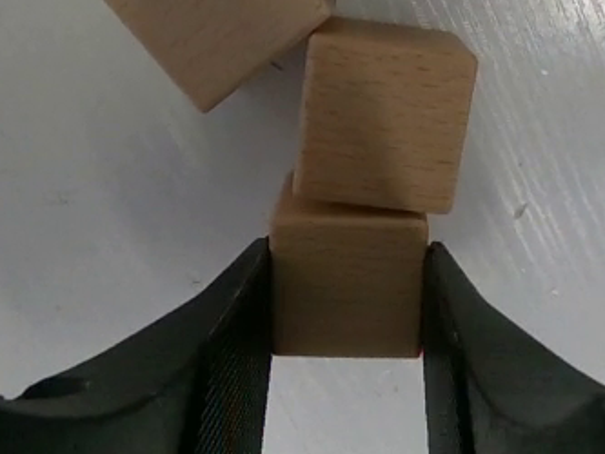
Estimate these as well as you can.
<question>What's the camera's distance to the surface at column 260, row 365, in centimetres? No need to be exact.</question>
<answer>13 cm.</answer>
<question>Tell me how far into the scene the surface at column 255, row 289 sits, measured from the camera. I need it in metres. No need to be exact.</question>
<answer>Roughly 0.12 m from the viewpoint.</answer>
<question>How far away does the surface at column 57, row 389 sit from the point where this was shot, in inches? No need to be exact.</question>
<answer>It's 3 in away.</answer>
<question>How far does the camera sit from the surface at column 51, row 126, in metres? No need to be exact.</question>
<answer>Maybe 0.16 m.</answer>
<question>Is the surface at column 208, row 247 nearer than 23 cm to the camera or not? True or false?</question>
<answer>true</answer>
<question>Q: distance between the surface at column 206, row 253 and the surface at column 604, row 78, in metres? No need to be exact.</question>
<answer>They're about 0.10 m apart.</answer>
